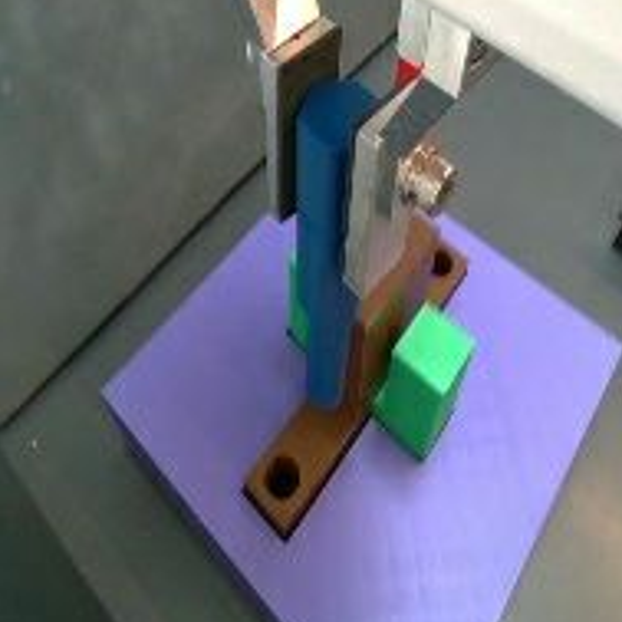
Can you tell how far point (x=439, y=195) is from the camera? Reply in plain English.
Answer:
From where the picture was taken, point (x=439, y=195) is about 117 millimeters away.
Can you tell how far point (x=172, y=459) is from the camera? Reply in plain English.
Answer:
From where the picture was taken, point (x=172, y=459) is about 289 millimeters away.
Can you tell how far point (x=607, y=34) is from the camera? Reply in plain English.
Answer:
From where the picture was taken, point (x=607, y=34) is about 61 millimeters away.
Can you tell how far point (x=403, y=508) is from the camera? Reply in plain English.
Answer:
From where the picture was taken, point (x=403, y=508) is about 276 millimeters away.
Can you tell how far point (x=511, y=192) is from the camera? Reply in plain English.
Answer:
From where the picture was taken, point (x=511, y=192) is about 459 millimeters away.
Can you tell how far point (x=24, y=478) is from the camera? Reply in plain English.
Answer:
From where the picture was taken, point (x=24, y=478) is about 341 millimeters away.
